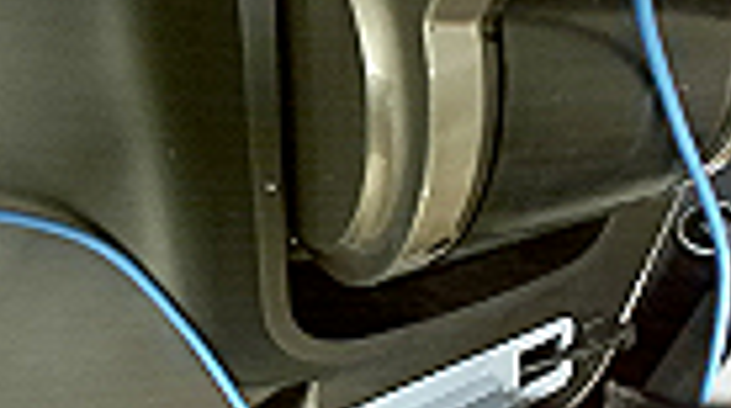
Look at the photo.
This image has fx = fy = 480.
Tell me the distance between the camera and the point at <484, 368>. A rough figure will do. 29 cm
Tell me which of the point at <23, 113> and the point at <675, 177> is more distant from the lens. the point at <675, 177>
The point at <447, 45> — depth? A rough figure will do. 11 cm
Please tell me the depth of the point at <283, 378> as seen from the camera. A rough figure will do. 21 cm
Who's farther from the camera here, the point at <431, 177> or the point at <246, 400>? the point at <246, 400>
